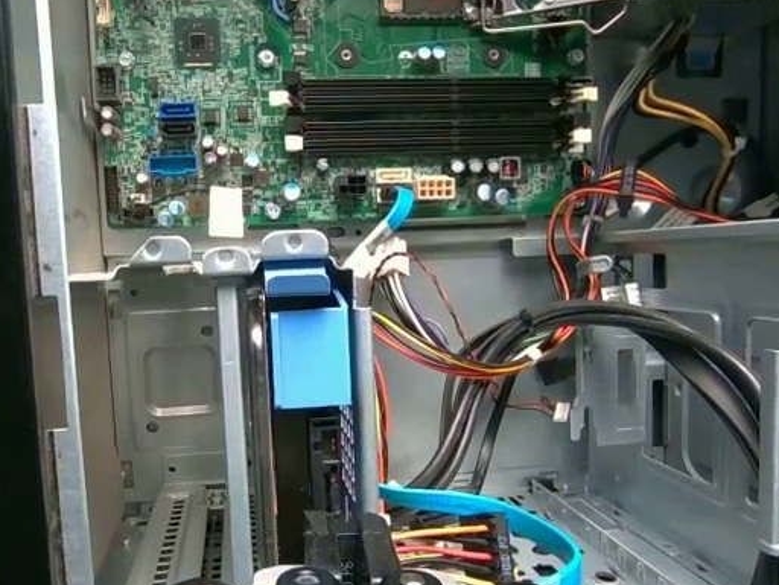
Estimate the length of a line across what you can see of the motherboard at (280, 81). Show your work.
Real size: about 24.1 cm
Endpoints: (96, 81), (581, 81)
Size in pixels = 581 - 96 = 485 px
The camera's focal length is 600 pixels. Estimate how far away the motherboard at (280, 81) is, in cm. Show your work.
Depth = focal length * real size / size in pixels = 600 * 24.1 / 485 = 29.8 cm
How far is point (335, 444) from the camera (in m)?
0.17
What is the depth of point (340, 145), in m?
0.30
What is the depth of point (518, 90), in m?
0.31
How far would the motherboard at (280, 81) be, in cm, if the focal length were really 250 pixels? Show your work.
Depth = focal length * real size / size in pixels = 250 * 24.1 / 485 = 12.4 cm
